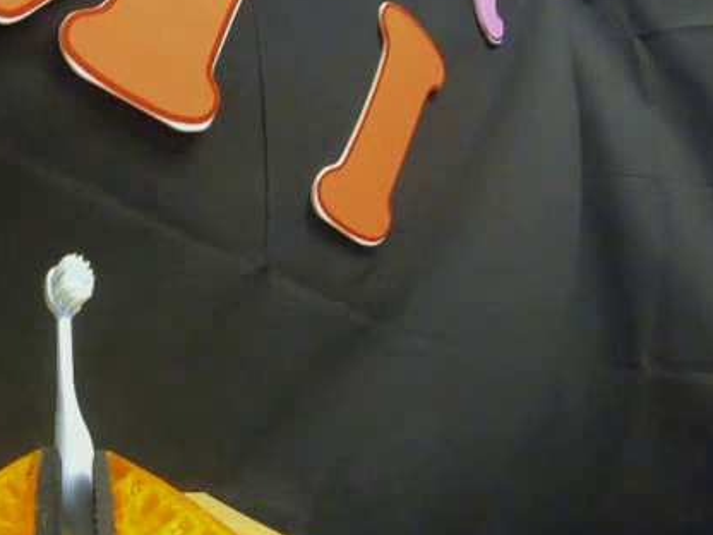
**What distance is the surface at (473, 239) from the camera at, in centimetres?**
90.5 cm

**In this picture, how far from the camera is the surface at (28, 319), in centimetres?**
38.3 cm

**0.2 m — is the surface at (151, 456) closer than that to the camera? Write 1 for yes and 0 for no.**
0

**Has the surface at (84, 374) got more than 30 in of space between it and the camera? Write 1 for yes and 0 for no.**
0

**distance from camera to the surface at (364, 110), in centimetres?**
64.3 cm

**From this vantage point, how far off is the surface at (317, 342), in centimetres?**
70.2 cm

